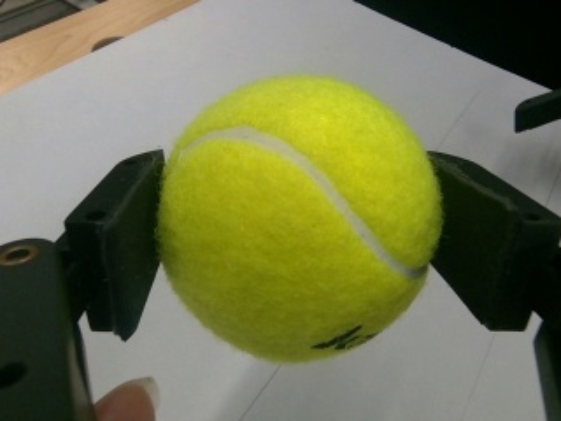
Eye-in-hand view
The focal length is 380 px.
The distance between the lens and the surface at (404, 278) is 3 inches.
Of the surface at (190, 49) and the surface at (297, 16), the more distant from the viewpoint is the surface at (297, 16).
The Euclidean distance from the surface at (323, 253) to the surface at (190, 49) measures 14 inches.
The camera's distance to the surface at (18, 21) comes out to 58 inches.
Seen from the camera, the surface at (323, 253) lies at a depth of 3 inches.
